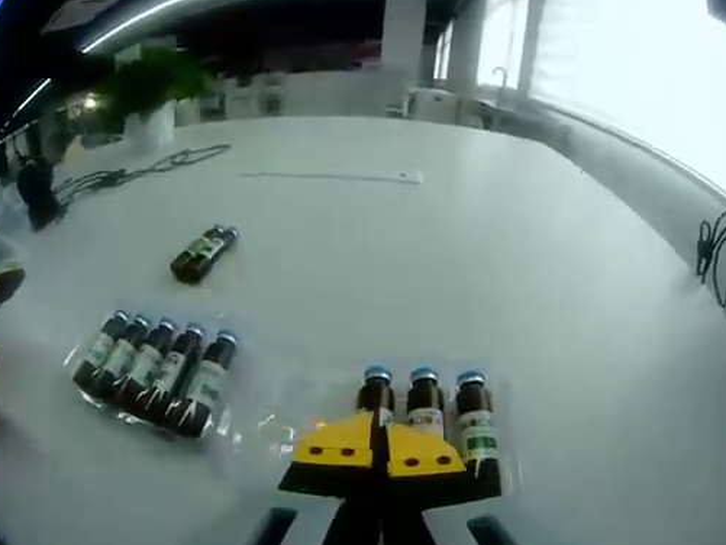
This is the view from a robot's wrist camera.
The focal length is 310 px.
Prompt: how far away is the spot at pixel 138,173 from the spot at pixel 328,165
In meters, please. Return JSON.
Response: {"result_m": 0.433}

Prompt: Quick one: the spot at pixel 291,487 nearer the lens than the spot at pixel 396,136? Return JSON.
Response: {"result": true}

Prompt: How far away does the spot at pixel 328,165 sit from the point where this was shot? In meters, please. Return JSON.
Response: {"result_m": 0.469}

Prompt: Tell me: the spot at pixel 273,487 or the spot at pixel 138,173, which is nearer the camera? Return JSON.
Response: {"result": "spot at pixel 273,487"}

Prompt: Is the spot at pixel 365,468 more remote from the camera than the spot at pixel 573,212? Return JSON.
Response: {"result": false}

